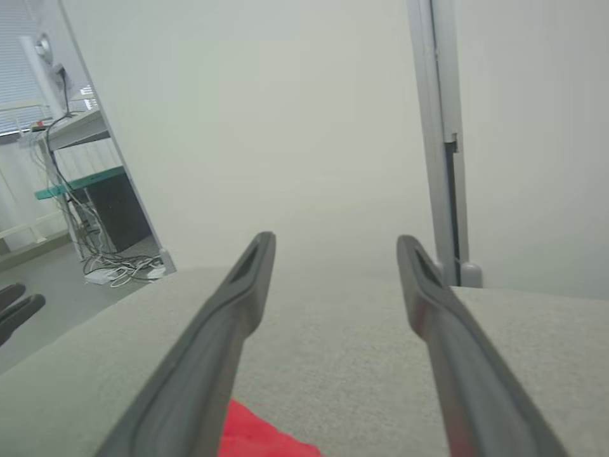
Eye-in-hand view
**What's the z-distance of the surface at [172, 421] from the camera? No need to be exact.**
The surface at [172, 421] sits about 0.06 meters away.

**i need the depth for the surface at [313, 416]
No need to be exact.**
Around 0.24 meters.

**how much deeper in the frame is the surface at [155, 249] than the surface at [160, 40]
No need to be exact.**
It's 1.15 meters deeper.

